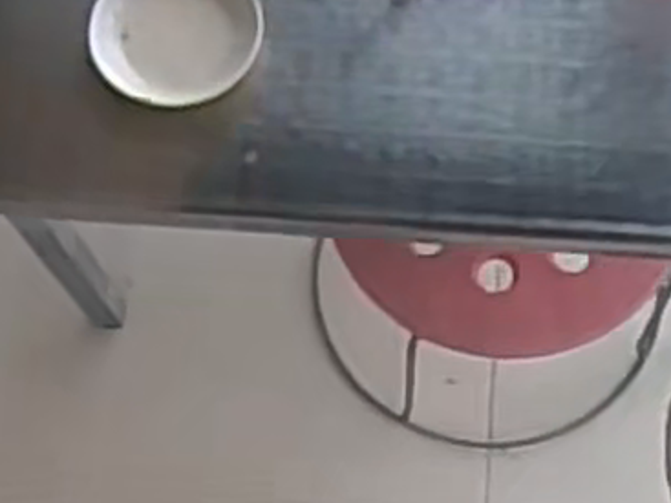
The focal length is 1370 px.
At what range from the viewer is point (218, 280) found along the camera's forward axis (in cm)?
138.8

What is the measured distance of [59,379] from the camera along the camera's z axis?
138.9 centimetres

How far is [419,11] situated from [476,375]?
0.541 meters

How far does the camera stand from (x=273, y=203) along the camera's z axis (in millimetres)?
873

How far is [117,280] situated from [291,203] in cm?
55.6

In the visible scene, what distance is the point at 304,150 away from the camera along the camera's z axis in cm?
87.7

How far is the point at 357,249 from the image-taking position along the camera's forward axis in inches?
44.61

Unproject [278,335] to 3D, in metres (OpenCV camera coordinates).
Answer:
(-0.056, 0.084, 1.379)

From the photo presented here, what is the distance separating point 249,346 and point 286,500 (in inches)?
6.12

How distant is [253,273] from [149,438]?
7.56 inches

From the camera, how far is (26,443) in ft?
4.508

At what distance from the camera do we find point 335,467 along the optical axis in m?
1.355

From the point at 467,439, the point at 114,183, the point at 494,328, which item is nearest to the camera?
the point at 114,183

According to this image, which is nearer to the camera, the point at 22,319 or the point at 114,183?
the point at 114,183

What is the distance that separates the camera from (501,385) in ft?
4.430

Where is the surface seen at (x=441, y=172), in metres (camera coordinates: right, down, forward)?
(0.069, -0.051, 0.880)

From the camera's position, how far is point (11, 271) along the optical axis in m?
1.406

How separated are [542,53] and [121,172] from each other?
0.287m

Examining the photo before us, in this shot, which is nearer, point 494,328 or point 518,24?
point 518,24

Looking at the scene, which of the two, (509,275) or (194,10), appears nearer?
(194,10)

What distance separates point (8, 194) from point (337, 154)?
0.680 feet

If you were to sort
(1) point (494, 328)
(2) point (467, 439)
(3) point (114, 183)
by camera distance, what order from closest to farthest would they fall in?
(3) point (114, 183) < (1) point (494, 328) < (2) point (467, 439)

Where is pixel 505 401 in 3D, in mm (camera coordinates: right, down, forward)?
(168, 147, 1345)
